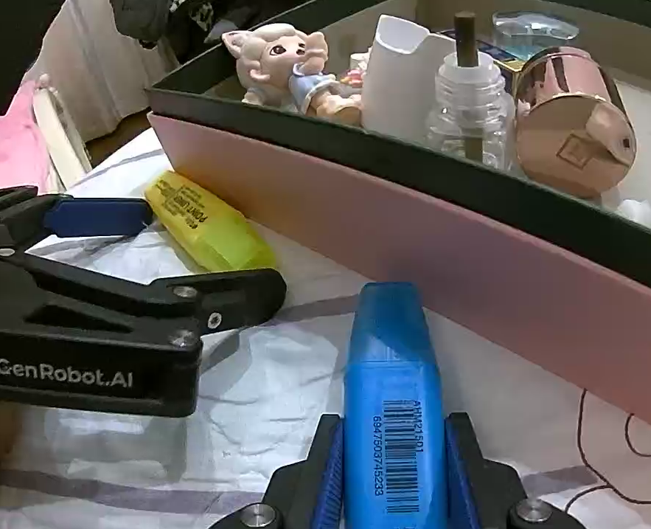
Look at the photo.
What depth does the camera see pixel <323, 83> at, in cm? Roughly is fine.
about 19 cm
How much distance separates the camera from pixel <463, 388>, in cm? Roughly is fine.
about 12 cm
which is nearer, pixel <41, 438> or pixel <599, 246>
pixel <599, 246>
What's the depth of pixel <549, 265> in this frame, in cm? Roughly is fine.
about 9 cm
